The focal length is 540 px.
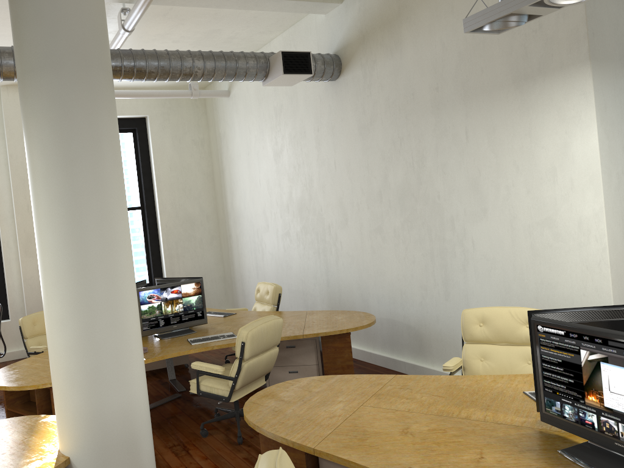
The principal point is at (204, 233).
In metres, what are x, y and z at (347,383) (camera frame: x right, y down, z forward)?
(0.95, 0.99, 3.57)

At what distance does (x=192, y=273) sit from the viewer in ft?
33.1

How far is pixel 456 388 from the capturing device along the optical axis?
129 inches

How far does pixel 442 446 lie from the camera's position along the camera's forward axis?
2521 millimetres

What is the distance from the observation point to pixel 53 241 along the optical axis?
2809 mm

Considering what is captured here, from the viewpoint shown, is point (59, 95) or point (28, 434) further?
point (28, 434)

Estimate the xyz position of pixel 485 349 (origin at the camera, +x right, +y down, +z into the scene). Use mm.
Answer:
(2139, 876, 4100)

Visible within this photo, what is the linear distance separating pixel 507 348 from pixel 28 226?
7059mm

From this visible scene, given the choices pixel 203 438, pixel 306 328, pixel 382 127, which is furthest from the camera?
pixel 382 127

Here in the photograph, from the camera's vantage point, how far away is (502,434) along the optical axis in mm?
2586

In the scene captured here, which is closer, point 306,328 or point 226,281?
point 306,328

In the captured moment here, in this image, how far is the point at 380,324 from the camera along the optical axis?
6340mm

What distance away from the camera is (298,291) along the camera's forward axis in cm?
793

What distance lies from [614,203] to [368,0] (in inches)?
129

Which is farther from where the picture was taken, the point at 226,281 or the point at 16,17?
the point at 226,281

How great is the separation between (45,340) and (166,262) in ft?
11.9

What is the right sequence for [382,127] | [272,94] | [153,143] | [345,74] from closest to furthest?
1. [382,127]
2. [345,74]
3. [272,94]
4. [153,143]

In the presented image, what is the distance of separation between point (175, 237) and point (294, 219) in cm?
286

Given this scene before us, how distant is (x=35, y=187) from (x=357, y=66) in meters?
4.62

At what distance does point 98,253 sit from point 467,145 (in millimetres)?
3779

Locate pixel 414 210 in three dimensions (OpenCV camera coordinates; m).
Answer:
(2.20, -0.25, 5.65)

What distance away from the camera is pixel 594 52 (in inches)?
155

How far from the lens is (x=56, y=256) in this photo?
2.81m
